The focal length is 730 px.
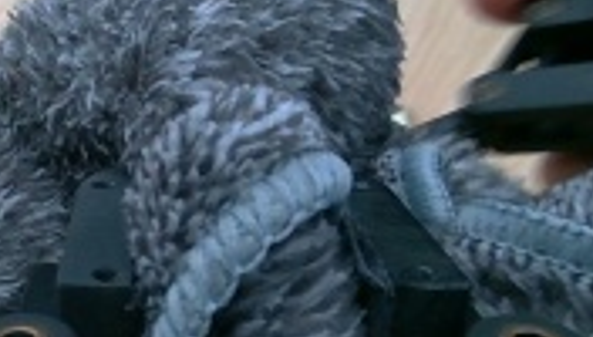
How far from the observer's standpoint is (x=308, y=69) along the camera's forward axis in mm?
94

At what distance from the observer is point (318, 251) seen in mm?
80

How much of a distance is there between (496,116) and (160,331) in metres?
0.11

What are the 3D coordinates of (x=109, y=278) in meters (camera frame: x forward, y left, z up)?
(0.076, 0.020, -0.012)

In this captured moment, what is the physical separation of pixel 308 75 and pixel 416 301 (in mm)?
32

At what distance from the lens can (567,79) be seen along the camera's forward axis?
6.24 inches

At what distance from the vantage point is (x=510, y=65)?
174mm

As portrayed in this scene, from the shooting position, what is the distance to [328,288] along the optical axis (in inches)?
3.12

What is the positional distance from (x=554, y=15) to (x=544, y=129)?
2.4 centimetres

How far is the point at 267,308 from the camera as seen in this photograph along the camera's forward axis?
0.08m

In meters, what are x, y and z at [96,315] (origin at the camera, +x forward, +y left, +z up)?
(0.074, 0.021, -0.015)

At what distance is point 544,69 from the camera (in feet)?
0.53

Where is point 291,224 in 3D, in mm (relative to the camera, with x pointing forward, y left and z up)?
(78, 1, -6)

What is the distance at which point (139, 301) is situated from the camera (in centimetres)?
7.6

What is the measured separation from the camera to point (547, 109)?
15.8cm
